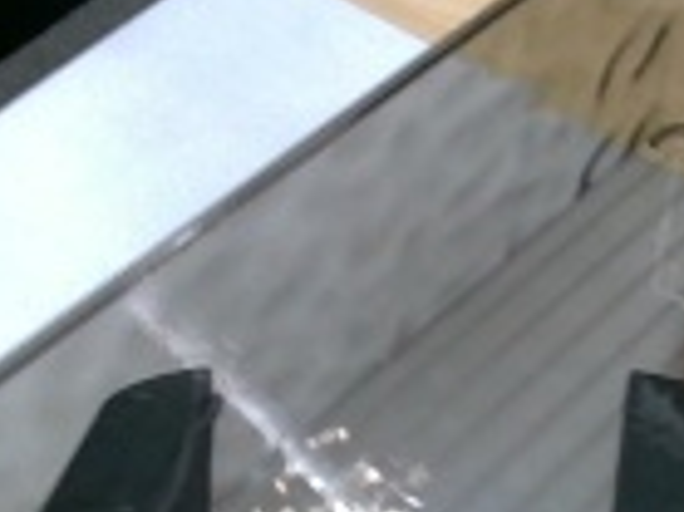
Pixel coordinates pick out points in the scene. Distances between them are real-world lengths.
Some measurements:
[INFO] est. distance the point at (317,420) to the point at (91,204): 10.1cm
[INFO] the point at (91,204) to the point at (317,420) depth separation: 5.7cm
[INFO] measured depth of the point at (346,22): 33.5cm
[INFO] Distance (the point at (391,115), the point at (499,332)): 6.8cm
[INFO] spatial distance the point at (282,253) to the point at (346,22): 14.6cm
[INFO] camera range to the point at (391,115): 21.0cm
